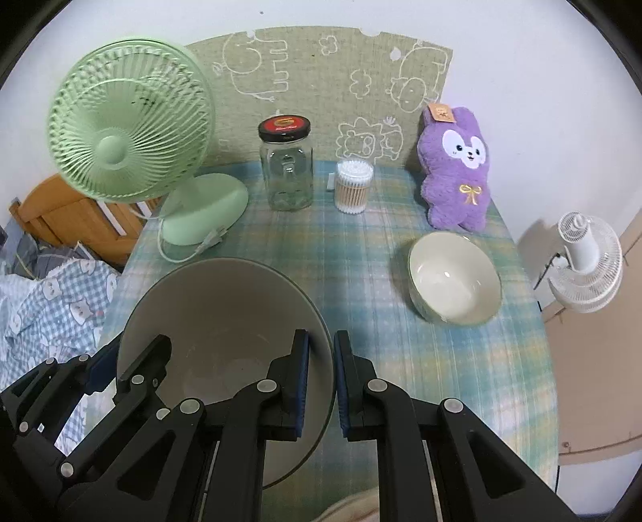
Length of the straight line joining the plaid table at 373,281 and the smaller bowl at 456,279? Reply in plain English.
The 3D distance between the plaid table at 373,281 and the smaller bowl at 456,279 comes to 11 centimeters.
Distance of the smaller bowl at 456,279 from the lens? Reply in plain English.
The photo places the smaller bowl at 456,279 at a depth of 29 centimeters.
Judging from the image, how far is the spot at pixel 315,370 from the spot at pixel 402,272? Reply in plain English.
The distance of the spot at pixel 315,370 from the spot at pixel 402,272 is about 25 centimeters.
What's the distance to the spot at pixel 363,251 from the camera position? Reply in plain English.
The spot at pixel 363,251 has a depth from the camera of 35 centimeters.
